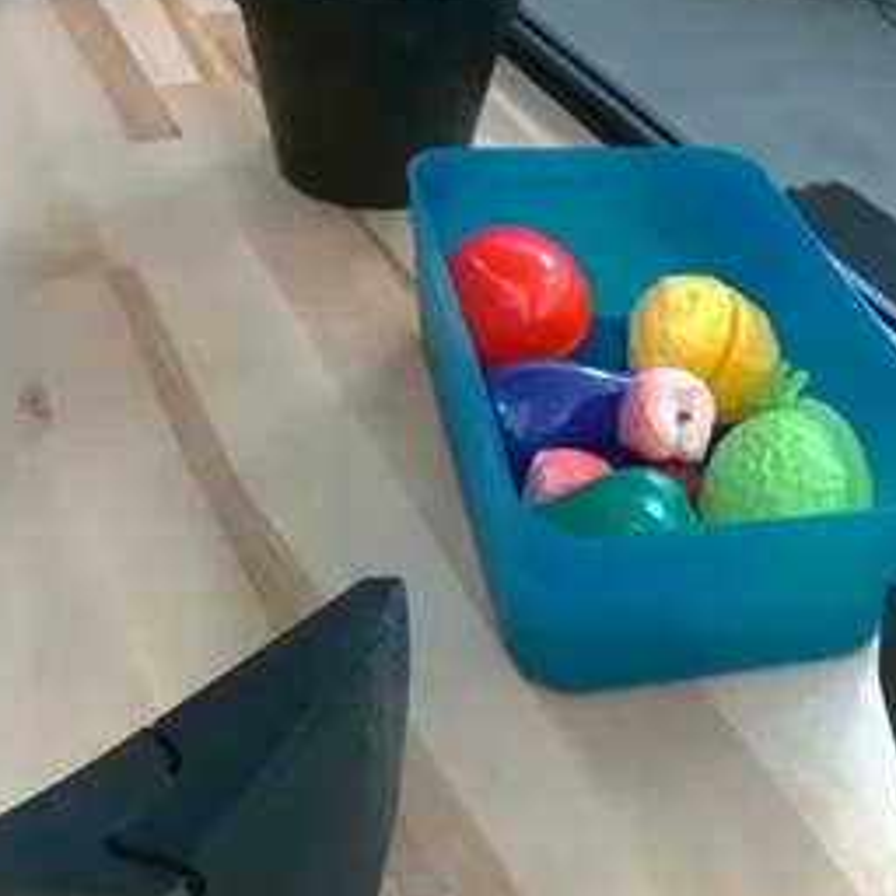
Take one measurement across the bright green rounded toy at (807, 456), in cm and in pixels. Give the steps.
Real size ~ 4.4 cm
Opposite edges: (707, 467), (864, 451)
Size in the image = sqrt((864 - 707)**2 + (467 - 451)**2) = 158 px
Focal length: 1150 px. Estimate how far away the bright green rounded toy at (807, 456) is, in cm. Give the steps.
Distance = focal length * real size / size in the image = 1150 * 4.4 / 158 = 32.0 cm
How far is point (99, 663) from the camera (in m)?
0.287
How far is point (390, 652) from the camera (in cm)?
9.2
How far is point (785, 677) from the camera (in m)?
0.315
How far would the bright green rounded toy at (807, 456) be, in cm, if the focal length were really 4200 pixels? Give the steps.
Distance = focal length * real size / size in the image = 4200 * 4.4 / 158 = 117.0 cm
